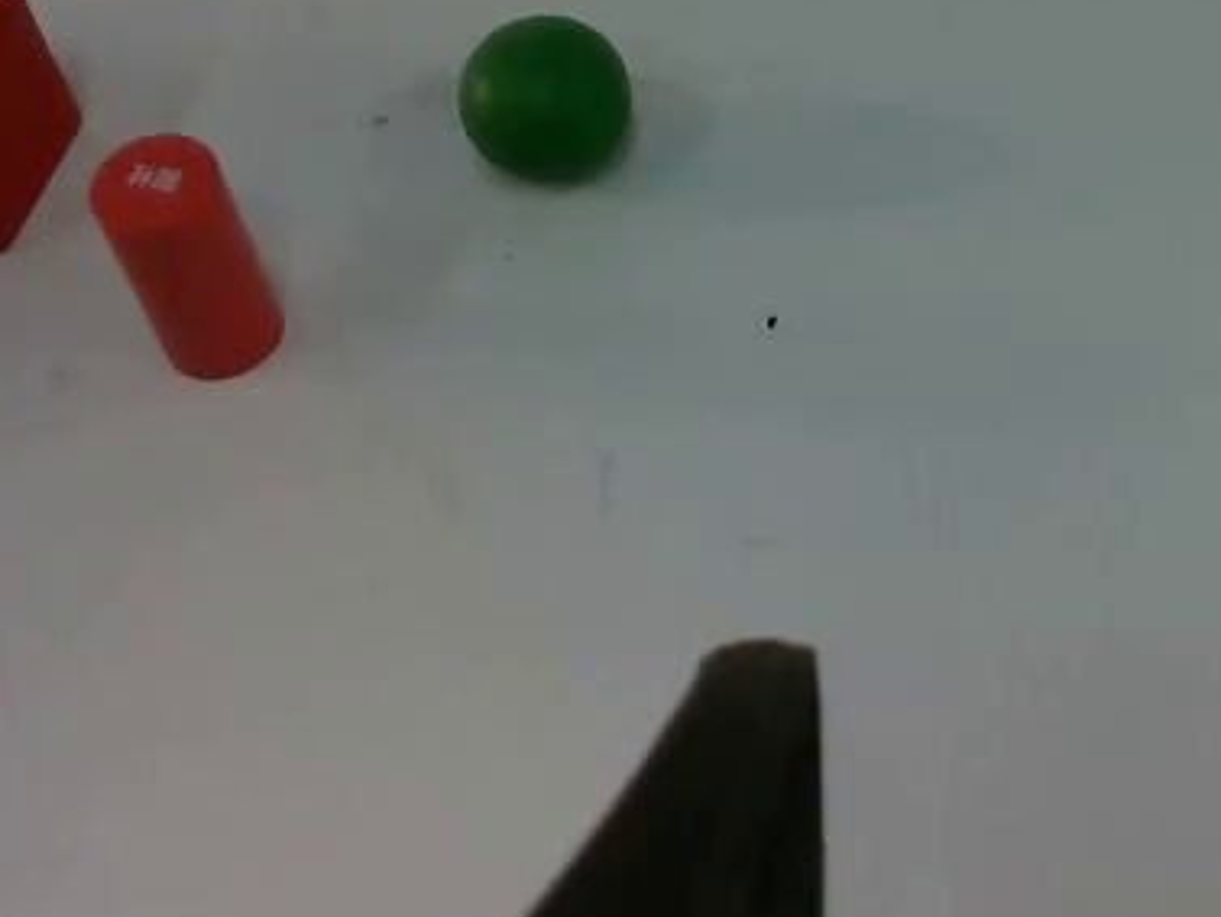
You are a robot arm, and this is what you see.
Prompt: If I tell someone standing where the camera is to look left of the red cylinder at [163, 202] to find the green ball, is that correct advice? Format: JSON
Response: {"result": "no"}

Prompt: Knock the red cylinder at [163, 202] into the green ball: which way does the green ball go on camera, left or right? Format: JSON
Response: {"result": "right"}

